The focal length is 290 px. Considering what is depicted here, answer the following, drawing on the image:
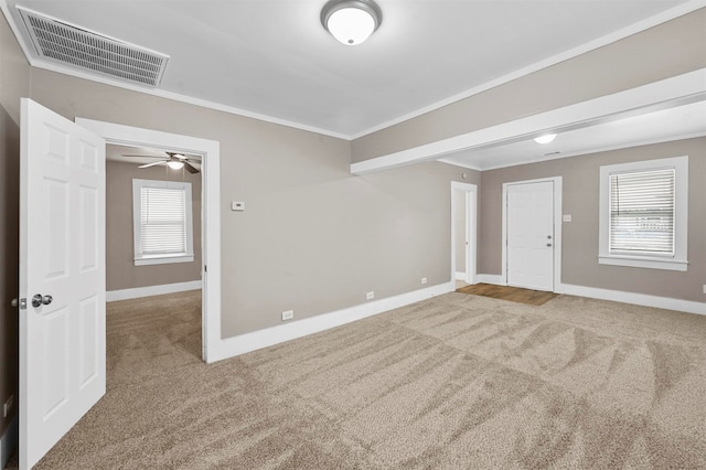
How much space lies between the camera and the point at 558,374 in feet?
8.53

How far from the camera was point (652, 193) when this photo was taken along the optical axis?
4570mm

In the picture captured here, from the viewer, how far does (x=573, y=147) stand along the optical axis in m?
4.91

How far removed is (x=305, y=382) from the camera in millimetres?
2545

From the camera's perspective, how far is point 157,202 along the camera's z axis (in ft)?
18.9

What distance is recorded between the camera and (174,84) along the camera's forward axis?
2.59 metres

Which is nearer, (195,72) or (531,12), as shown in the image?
(531,12)

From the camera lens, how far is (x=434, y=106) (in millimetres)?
3016

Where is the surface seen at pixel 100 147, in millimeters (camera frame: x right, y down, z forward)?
(-1985, -691, 2311)

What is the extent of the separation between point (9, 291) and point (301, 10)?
8.09ft

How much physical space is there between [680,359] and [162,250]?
7671 millimetres

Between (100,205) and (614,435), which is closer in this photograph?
(614,435)

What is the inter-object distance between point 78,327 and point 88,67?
1967 millimetres

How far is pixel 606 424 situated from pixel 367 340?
6.94 ft

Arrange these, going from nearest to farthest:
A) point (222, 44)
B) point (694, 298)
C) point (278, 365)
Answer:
point (222, 44), point (278, 365), point (694, 298)

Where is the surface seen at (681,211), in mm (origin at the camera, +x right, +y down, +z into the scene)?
(4819, -348, 4309)

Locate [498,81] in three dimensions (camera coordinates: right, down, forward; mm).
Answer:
(1247, -1322, 2521)

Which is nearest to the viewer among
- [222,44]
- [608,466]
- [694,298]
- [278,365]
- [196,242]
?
[608,466]

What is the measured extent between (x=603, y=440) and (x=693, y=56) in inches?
92.5

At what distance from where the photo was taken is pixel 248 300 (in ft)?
10.5

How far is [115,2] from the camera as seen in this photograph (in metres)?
1.66

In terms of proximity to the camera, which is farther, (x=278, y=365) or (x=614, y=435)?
(x=278, y=365)

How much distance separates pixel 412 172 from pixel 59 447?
16.0 ft
